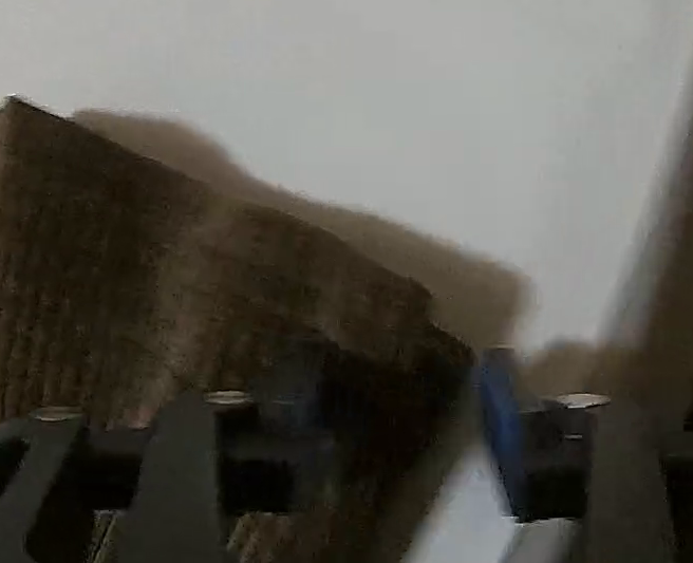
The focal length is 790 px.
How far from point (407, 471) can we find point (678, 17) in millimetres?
126

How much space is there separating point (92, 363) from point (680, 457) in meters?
0.131

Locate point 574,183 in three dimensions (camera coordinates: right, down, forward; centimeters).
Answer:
(5.4, -2.3, 18.1)

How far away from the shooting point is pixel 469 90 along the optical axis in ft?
0.660

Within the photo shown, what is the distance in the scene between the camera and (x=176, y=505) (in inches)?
3.01

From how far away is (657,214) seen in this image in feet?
0.561

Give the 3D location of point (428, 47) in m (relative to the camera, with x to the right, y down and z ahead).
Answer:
(0.022, -0.065, 0.212)

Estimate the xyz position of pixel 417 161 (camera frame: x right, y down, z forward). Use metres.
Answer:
(0.018, -0.031, 0.203)

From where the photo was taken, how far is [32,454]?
0.278ft

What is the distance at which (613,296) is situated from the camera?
0.170 metres

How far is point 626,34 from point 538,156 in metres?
0.039

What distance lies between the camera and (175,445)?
3.54 inches

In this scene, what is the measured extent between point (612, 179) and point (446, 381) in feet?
0.210

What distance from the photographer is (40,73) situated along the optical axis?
0.334m

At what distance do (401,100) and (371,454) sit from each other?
0.102m

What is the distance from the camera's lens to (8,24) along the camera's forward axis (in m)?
0.368

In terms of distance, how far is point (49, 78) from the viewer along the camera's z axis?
32.9 centimetres
